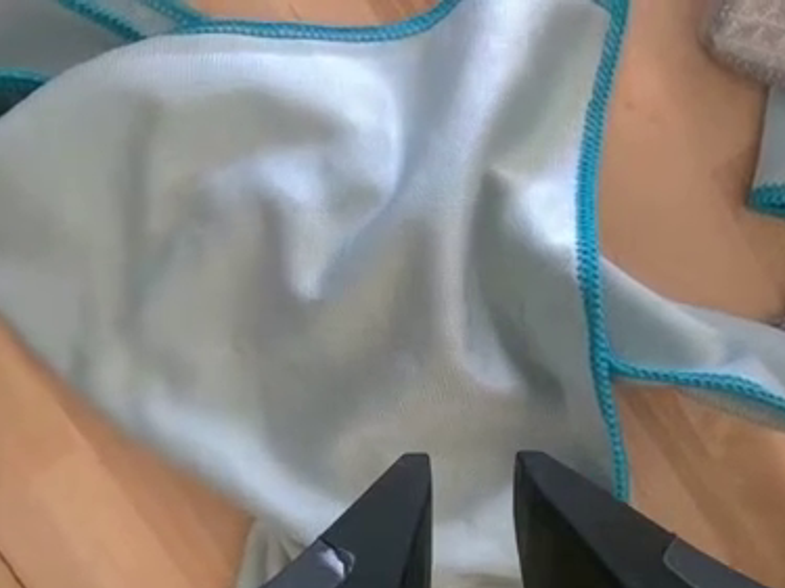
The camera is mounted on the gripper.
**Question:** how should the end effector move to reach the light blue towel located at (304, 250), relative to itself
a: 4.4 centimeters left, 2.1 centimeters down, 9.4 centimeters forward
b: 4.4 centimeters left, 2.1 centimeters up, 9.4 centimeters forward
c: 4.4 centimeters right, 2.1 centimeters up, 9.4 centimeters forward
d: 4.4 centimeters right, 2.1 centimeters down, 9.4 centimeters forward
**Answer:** b

